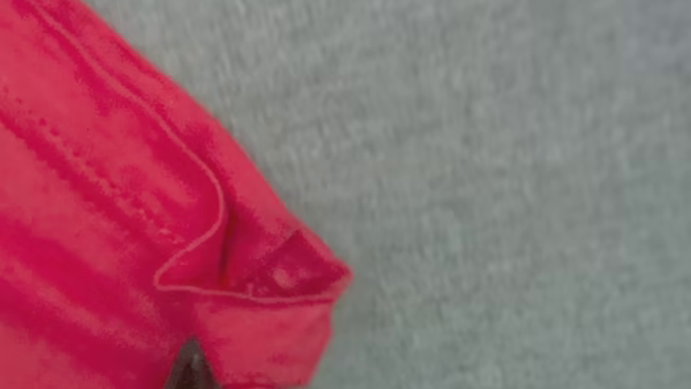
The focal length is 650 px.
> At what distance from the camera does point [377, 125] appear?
Point [377, 125] is at a depth of 0.106 m.
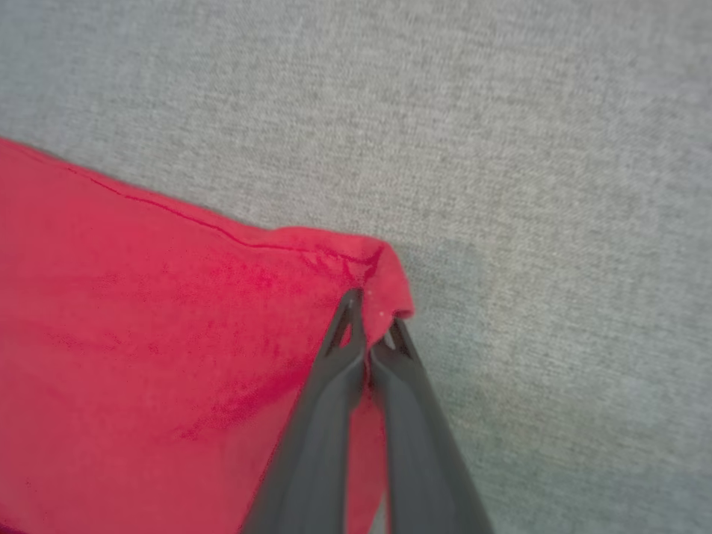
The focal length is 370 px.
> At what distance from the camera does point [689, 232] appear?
Point [689, 232] is at a depth of 0.095 m.
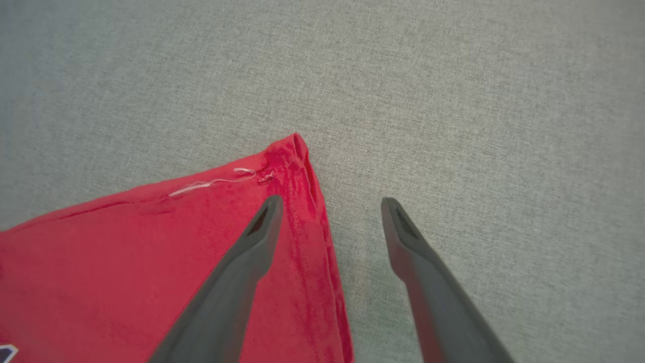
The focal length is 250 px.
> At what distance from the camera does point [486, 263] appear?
Point [486, 263] is at a depth of 0.138 m.
